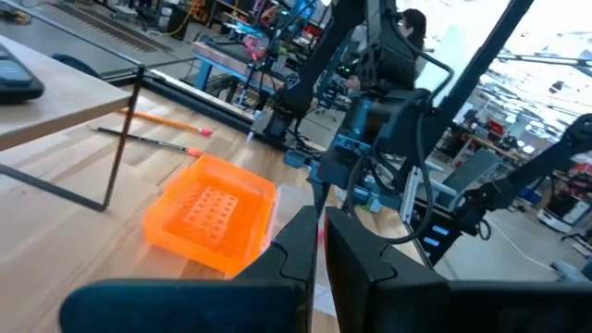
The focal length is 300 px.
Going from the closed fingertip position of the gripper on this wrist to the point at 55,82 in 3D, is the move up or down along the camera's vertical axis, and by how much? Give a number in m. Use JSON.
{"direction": "up", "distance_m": 0.092}

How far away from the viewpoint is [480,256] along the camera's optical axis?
9.389 ft

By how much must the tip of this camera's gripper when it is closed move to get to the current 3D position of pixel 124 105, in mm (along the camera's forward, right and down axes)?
(180, -179, -81)

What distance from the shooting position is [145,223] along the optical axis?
0.342m

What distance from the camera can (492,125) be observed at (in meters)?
4.416

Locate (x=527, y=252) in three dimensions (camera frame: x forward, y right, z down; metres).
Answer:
(3.457, 2.679, 0.973)

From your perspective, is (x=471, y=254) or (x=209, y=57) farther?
(x=471, y=254)

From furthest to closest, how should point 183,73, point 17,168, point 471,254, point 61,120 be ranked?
1. point 183,73
2. point 471,254
3. point 17,168
4. point 61,120

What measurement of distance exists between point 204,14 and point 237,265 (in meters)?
5.198

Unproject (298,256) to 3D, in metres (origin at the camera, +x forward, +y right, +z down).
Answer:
(0.068, 0.000, 0.020)

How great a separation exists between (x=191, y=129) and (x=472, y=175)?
2216 mm

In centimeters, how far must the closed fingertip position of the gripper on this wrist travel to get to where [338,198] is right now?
57.8

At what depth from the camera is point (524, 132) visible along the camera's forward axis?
4273 millimetres

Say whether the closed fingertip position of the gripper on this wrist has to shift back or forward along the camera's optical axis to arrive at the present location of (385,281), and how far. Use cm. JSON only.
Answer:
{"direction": "back", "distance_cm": 5.2}

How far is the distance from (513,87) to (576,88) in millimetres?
692

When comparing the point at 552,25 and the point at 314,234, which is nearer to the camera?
the point at 314,234

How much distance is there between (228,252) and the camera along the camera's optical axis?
0.379m

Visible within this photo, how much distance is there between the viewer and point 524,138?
4264mm

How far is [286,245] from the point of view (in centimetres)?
7.3

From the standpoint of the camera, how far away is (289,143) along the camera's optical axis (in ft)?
2.573

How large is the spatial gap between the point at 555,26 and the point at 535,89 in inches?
33.01

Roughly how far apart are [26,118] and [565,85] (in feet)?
18.145

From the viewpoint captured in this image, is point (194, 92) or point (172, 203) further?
point (194, 92)

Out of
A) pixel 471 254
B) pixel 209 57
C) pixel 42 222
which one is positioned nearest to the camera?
pixel 42 222

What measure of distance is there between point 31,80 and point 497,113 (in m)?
5.317

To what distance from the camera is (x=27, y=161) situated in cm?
36.3

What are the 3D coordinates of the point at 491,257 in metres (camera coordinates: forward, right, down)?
(2.943, 1.920, 0.873)
